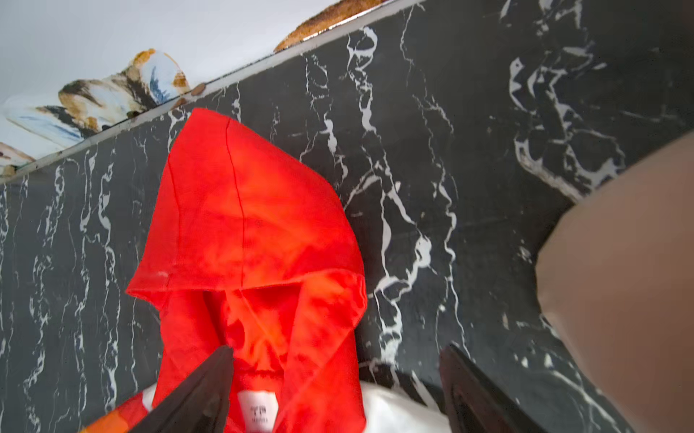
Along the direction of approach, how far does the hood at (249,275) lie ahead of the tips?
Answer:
Still 7.9 centimetres.
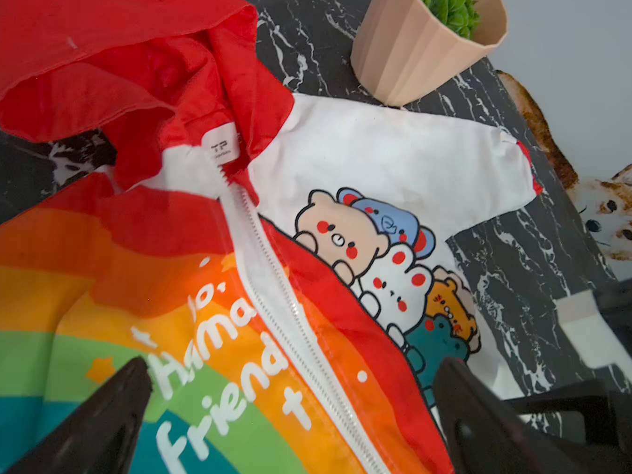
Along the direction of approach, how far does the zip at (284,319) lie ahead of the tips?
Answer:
Still 12.8 centimetres.
